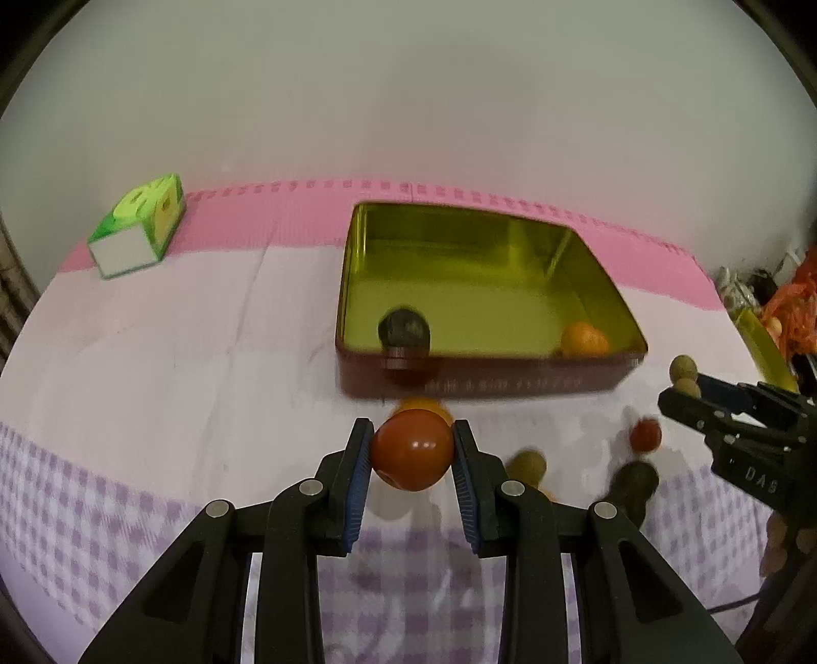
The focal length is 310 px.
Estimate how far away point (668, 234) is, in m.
0.418
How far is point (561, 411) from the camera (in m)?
0.209
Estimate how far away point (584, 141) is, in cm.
32.1
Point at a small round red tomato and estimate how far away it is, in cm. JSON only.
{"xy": [412, 448], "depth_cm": 9.9}
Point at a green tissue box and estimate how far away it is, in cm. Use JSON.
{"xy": [154, 208], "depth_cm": 23.4}
